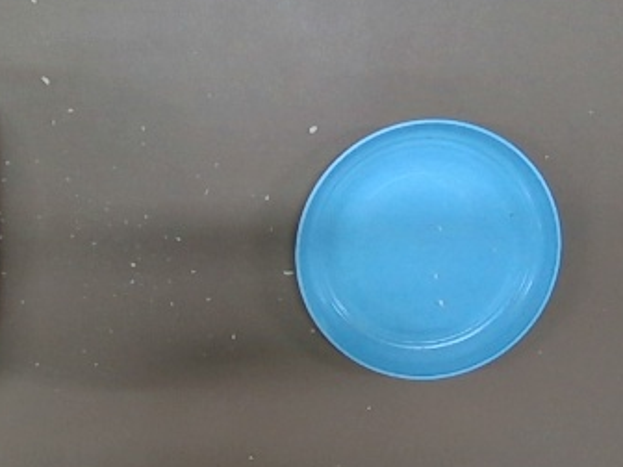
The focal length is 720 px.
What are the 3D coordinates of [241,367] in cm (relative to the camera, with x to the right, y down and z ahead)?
(-5.6, 10.9, 57.6)

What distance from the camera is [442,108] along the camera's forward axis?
540mm

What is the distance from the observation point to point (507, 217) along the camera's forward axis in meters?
0.55

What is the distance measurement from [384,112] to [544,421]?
11.40 inches

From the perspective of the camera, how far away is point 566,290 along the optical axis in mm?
571

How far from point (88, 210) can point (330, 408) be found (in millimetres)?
249

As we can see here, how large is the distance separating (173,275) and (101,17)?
0.20 m

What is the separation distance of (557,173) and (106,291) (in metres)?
0.36

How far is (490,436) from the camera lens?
59.4 cm

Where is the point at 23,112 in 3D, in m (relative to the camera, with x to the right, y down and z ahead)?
(-0.212, -0.089, 0.532)

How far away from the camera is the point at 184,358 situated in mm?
573

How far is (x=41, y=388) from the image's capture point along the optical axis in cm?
57.5

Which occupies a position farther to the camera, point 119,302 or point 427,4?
point 119,302

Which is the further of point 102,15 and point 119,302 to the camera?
point 119,302

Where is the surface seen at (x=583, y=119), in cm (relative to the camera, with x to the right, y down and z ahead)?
(20.4, -8.5, 54.5)

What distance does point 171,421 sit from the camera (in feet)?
1.92

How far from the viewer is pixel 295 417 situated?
0.59 metres

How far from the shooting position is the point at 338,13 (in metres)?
0.53

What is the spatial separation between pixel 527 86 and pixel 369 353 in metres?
0.23

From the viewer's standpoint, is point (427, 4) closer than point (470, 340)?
Yes

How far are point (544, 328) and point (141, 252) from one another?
326 millimetres
